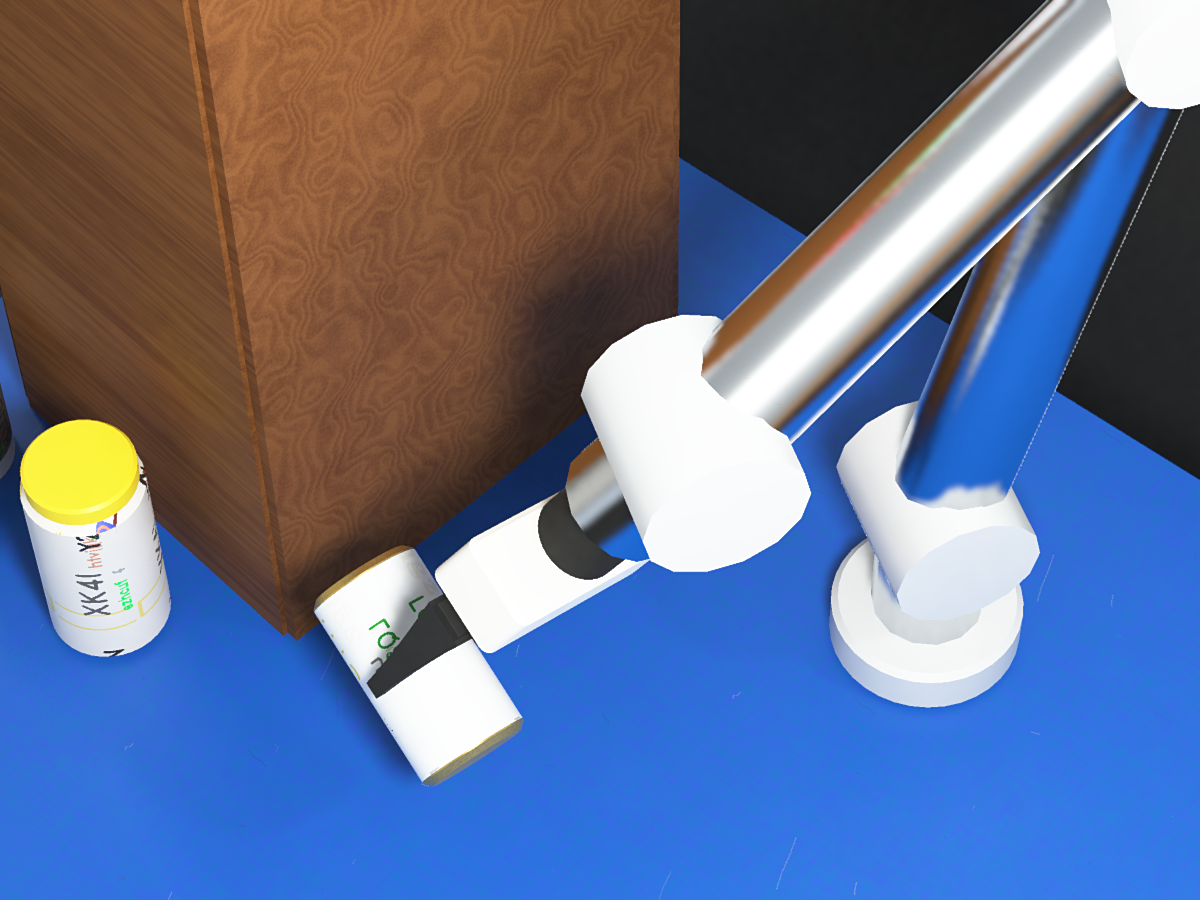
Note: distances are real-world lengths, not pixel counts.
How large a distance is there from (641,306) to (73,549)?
0.395 meters

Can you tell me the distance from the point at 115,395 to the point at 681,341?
0.487m

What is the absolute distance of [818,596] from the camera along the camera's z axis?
2140 millimetres

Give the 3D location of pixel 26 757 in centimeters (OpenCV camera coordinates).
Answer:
(-33.7, 18.1, 208.1)

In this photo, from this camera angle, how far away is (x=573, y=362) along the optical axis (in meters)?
2.171

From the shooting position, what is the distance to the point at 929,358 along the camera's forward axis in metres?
2.244

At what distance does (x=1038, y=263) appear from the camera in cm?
182.1

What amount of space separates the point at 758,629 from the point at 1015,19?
495 mm

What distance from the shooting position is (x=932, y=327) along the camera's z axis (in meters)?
2.259

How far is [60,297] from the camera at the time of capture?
6.772 feet

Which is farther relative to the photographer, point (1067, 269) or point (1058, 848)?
point (1058, 848)

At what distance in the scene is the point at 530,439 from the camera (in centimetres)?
219.0

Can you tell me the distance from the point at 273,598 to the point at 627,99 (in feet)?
1.196

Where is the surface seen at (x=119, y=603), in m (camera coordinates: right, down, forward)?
(-0.281, 0.090, 2.073)

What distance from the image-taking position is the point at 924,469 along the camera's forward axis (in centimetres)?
196.1

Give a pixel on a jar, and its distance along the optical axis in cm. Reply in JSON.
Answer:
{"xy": [95, 537], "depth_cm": 201.5}
